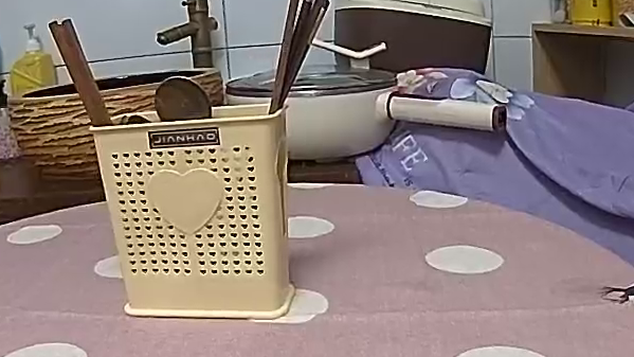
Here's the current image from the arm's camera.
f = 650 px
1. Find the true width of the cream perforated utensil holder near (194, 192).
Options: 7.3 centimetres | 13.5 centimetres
13.5 centimetres
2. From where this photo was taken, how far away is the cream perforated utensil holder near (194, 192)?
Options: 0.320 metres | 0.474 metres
0.474 metres
